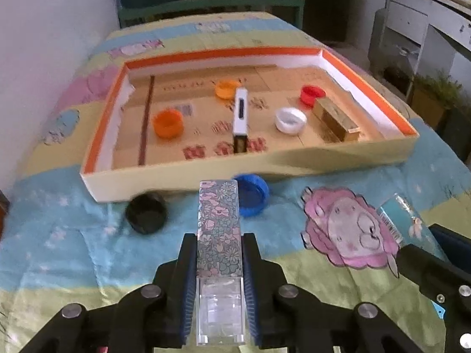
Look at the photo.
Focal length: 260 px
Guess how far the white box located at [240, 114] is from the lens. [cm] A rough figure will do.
23

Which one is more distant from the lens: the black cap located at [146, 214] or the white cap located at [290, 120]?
white cap

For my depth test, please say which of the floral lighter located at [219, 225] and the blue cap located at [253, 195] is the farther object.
blue cap

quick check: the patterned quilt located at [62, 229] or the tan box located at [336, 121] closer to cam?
patterned quilt

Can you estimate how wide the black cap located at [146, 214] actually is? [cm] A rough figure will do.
3

